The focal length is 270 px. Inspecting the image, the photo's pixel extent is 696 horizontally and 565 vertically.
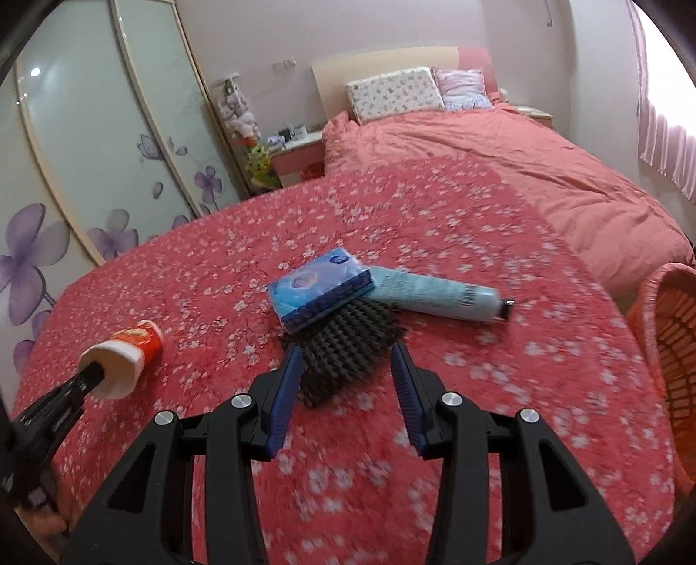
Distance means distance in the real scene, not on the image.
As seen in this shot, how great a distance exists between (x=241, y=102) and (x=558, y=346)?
223.2cm

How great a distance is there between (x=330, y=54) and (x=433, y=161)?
6.427 ft

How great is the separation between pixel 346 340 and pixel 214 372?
0.111m

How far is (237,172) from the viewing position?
2.075m

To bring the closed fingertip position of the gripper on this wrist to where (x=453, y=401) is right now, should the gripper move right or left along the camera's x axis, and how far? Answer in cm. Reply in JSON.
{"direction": "right", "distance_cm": 3.2}

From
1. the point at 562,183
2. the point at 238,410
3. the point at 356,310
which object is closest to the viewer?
the point at 238,410

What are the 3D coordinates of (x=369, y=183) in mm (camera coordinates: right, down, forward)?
(29, -137, 349)

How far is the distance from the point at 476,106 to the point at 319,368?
2154 millimetres

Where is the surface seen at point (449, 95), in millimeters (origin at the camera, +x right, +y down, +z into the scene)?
(756, -1416, 1548)

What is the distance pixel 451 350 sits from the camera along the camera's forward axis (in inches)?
6.25

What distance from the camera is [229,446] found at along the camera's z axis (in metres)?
0.057

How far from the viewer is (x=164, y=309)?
262mm

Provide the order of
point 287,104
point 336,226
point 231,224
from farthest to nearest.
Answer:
point 287,104, point 231,224, point 336,226

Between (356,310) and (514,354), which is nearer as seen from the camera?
(514,354)

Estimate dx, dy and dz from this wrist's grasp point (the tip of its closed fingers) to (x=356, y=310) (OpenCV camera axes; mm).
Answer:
(4, -18, 56)

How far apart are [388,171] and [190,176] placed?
5.195ft

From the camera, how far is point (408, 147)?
3.606 feet

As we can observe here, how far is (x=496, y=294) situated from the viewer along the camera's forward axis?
6.07 inches

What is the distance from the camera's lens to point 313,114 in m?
1.847

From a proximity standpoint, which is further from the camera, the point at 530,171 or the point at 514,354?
the point at 530,171

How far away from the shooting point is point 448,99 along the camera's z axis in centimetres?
154.9

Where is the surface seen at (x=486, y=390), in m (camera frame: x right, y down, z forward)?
(0.081, 0.062, 0.133)

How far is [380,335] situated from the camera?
0.539 feet

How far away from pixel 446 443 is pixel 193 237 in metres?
0.436

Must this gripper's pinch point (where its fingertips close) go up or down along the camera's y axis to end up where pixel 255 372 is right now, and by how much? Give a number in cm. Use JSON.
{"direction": "down", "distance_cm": 2.8}

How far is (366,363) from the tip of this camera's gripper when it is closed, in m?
0.029

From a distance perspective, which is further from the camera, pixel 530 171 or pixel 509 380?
pixel 530 171
